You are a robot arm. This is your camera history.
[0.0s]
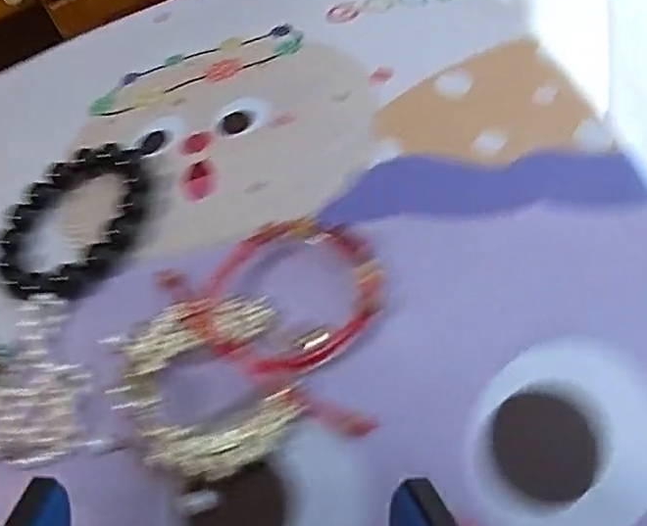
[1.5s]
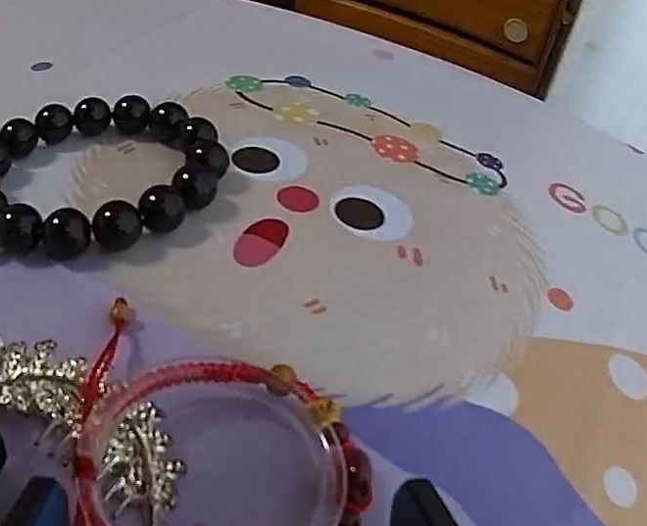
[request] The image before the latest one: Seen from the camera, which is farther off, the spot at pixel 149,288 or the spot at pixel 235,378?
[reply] the spot at pixel 149,288
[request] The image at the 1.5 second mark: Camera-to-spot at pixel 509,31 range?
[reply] 27 in
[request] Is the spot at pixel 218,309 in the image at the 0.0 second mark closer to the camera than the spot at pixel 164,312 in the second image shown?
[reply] no
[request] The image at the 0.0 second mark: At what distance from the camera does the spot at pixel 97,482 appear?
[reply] 8 in
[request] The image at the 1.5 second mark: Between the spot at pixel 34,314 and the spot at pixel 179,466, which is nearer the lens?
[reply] the spot at pixel 179,466
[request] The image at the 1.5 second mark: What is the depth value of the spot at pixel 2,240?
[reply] 6 in
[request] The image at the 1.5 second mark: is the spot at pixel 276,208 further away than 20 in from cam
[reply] no
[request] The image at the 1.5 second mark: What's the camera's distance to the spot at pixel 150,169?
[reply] 8 in
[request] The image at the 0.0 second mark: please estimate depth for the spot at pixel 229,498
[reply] 7 in
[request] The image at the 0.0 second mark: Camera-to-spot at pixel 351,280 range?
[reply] 9 in
